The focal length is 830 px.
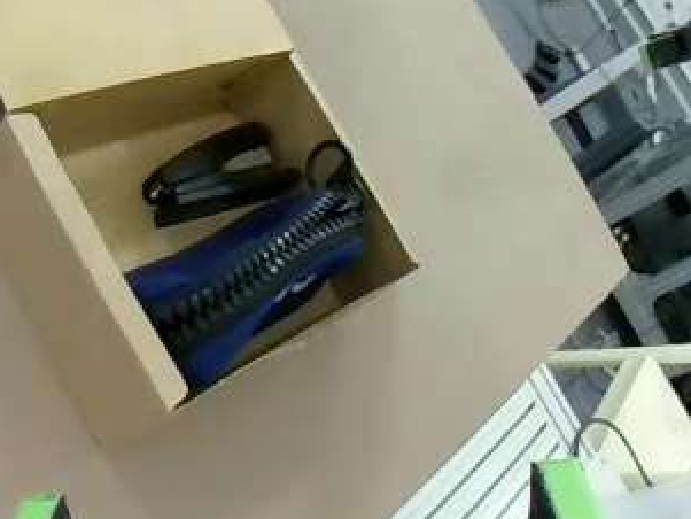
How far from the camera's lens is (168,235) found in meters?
0.554

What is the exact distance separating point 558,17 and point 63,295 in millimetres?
3248

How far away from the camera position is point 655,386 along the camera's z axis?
1314 mm

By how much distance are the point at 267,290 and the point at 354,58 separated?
388 millimetres

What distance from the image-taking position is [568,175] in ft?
3.151

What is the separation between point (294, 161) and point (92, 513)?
0.296m

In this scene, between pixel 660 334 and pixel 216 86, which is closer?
pixel 216 86

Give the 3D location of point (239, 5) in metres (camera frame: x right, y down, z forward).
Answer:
(-0.073, -0.180, 0.568)

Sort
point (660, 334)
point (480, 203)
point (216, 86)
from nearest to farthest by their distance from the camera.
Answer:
point (216, 86), point (480, 203), point (660, 334)

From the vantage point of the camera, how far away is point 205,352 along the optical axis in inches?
16.94

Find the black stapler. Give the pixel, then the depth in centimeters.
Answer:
[210, 175], 56.6 centimeters

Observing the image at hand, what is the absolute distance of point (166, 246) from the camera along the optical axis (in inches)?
21.69

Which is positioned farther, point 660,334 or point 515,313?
point 660,334

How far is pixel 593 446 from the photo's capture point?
1.030 m

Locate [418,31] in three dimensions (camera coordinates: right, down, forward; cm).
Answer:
(8.1, -24.5, 87.0)

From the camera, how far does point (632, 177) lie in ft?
8.167

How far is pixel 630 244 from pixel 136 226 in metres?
2.367

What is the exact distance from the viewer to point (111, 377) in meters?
0.430
